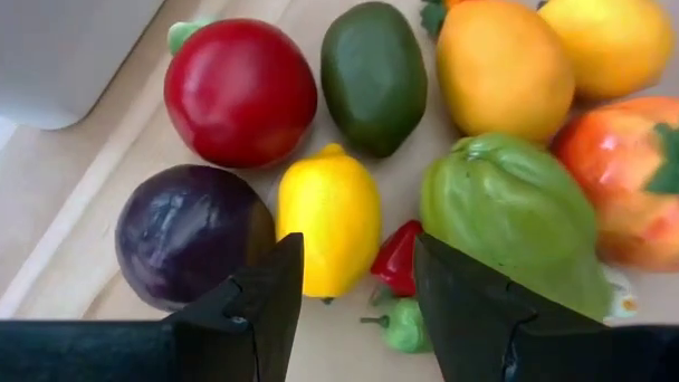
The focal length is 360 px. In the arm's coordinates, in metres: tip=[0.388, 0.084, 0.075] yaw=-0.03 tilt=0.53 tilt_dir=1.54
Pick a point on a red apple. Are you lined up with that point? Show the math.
Red apple: pixel (240, 89)
Spot straight below the gripper: (353, 249)
Gap right in the picture ≈ -0.047 m
Gap up in the picture ≈ 0.065 m
Picture right, in the arm's axes = (cos(yaw), sin(yaw)) = (cos(-0.03), sin(-0.03)) = (1.000, -0.030)
Picture up, in the arm's axes = (-sin(yaw), cos(yaw)) = (0.030, 1.000)
Move = gap right × picture right + gap up × picture up = -0.047 × (1.000, -0.030) + 0.065 × (0.030, 1.000) = (-0.045, 0.066) m
Goal = tip + move = (0.388, 0.084) + (-0.045, 0.066) = (0.343, 0.150) m
Length of the move = √((-0.045)² + 0.066²) = 0.080 m
Lined up (within 0.02 m)? 0.080 ≥ 0.02, so no
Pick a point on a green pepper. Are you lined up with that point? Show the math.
Green pepper: pixel (517, 213)
Spot straight below the gripper: (353, 249)
Gap right in the picture ≈ 0.058 m
Gap up in the picture ≈ 0.012 m
Picture right, in the arm's axes = (cos(yaw), sin(yaw)) = (cos(-0.03), sin(-0.03)) = (1.000, -0.030)
Picture up, in the arm's axes = (-sin(yaw), cos(yaw)) = (0.030, 1.000)
Move = gap right × picture right + gap up × picture up = 0.058 × (1.000, -0.030) + 0.012 × (0.030, 1.000) = (0.058, 0.010) m
Goal = tip + move = (0.388, 0.084) + (0.058, 0.010) = (0.446, 0.094) m
Length of the move = √(0.058² + 0.010²) = 0.059 m
Lined up (within 0.02 m)? 0.059 ≥ 0.02, so no
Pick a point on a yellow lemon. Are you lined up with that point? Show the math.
Yellow lemon: pixel (328, 217)
Spot straight below the gripper: (353, 249)
Gap right in the picture ≈ -0.010 m
Gap up in the picture ≈ 0.013 m
Picture right, in the arm's axes = (cos(yaw), sin(yaw)) = (cos(-0.03), sin(-0.03)) = (1.000, -0.030)
Picture up, in the arm's axes = (-sin(yaw), cos(yaw)) = (0.030, 1.000)
Move = gap right × picture right + gap up × picture up = -0.010 × (1.000, -0.030) + 0.013 × (0.030, 1.000) = (-0.010, 0.013) m
Goal = tip + move = (0.388, 0.084) + (-0.010, 0.013) = (0.378, 0.097) m
Length of the move = √((-0.010)² + 0.013²) = 0.016 m
Lined up (within 0.02 m)? 0.016 < 0.02, so yes
